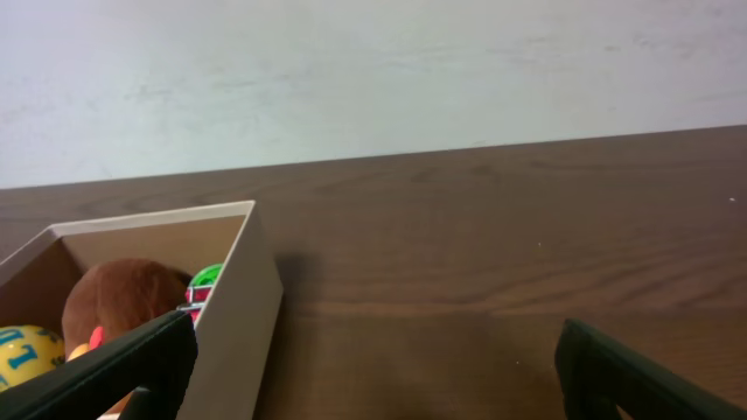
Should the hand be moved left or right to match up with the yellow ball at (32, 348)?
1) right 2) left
2)
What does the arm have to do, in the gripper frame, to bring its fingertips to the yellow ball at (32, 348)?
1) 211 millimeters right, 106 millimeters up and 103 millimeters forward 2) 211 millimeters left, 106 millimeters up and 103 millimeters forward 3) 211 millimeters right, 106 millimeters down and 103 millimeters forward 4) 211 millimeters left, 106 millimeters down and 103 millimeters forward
4)
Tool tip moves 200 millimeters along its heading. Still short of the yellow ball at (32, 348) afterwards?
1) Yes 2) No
2)
